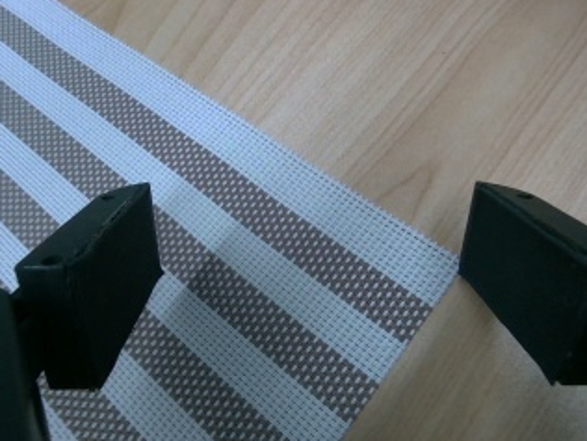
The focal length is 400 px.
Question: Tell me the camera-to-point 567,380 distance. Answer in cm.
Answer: 7.0

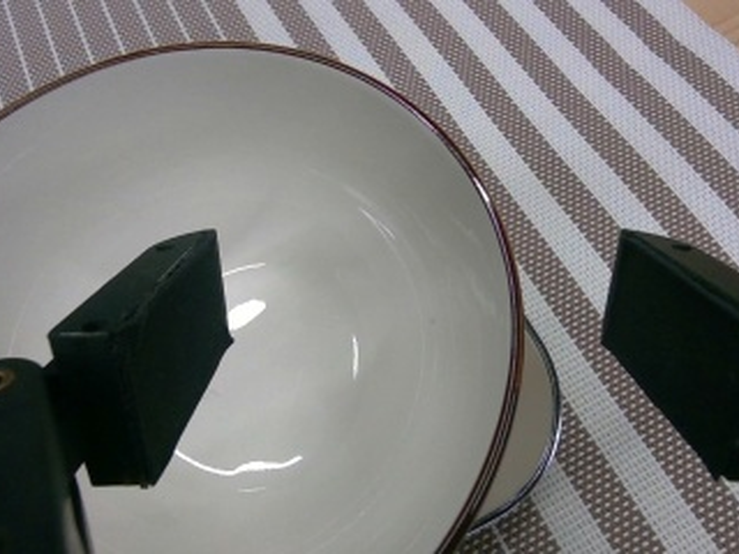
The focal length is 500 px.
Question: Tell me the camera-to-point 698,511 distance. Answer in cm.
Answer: 12.3

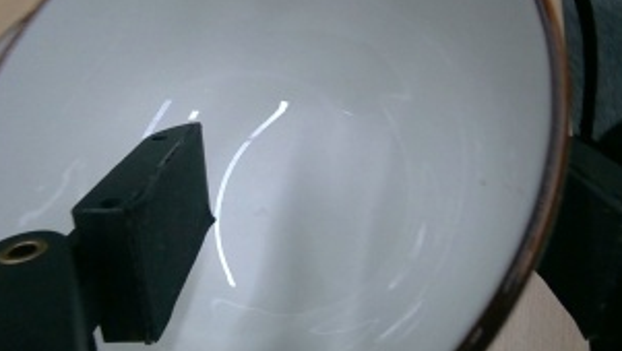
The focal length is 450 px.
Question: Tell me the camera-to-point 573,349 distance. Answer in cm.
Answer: 16.3

